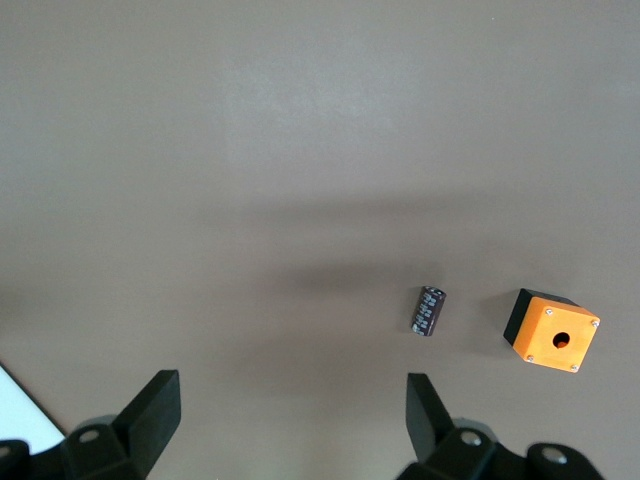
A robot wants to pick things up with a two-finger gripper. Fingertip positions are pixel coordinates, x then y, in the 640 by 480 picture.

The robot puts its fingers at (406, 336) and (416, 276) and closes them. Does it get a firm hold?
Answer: No

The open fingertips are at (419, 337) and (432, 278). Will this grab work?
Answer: Yes

